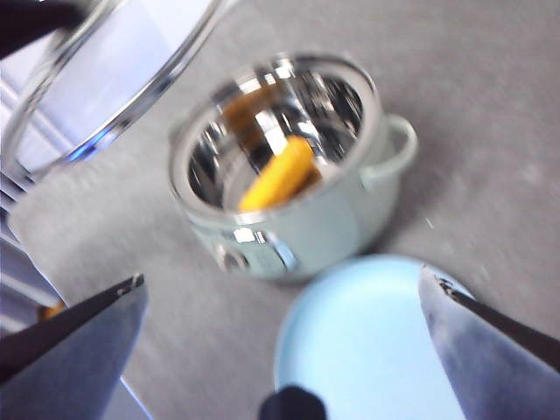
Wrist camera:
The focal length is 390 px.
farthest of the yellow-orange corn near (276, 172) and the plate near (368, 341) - the yellow-orange corn
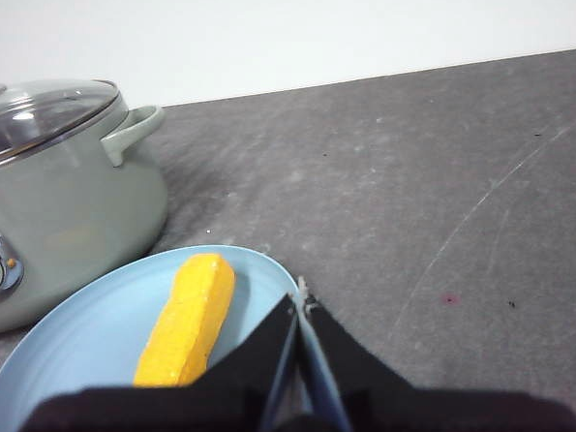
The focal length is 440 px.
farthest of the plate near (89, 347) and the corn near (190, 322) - the plate
